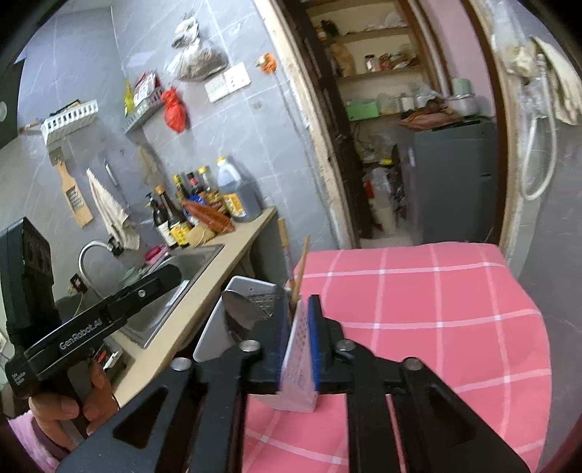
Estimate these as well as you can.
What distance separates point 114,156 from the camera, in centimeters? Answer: 69 cm
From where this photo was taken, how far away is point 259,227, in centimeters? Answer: 75 cm
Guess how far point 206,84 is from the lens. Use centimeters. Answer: 61 cm
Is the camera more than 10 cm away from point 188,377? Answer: no
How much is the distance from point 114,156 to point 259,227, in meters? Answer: 0.74 m
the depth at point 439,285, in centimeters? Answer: 31 cm
